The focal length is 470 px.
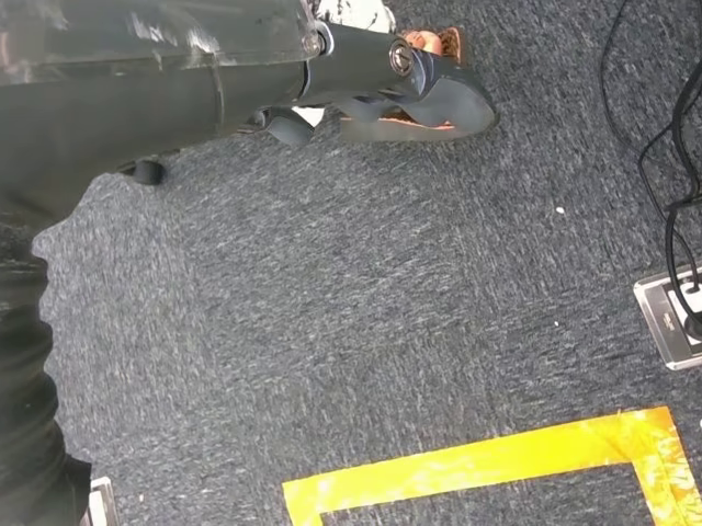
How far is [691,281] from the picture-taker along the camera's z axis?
1.761 ft

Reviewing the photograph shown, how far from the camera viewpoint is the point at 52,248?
109.1 centimetres

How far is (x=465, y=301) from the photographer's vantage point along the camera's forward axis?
66.0 centimetres

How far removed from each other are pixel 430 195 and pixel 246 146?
14.23 inches

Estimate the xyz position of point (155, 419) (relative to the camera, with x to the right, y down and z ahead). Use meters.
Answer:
(-0.373, 0.299, 0.919)

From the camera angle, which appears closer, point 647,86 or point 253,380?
point 647,86

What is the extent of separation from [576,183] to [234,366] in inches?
24.34

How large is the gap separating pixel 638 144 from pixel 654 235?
0.116 m

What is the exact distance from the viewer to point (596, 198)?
1.945 ft

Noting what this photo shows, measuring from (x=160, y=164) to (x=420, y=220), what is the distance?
55.5 centimetres

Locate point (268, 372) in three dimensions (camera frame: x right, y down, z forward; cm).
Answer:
(-13.8, 18.3, 80.2)

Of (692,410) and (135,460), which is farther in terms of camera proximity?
(135,460)

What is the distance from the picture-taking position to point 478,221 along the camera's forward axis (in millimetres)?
658

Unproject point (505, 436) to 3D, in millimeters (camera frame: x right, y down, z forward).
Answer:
(207, 233, 625)

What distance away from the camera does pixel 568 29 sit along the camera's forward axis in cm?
61.5

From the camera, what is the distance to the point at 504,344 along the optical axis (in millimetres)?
634

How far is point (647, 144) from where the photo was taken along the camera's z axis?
550 millimetres

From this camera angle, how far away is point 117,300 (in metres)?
0.983

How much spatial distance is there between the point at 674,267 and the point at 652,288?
0.035m

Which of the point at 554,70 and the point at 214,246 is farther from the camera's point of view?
the point at 214,246

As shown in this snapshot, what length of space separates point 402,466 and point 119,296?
664mm
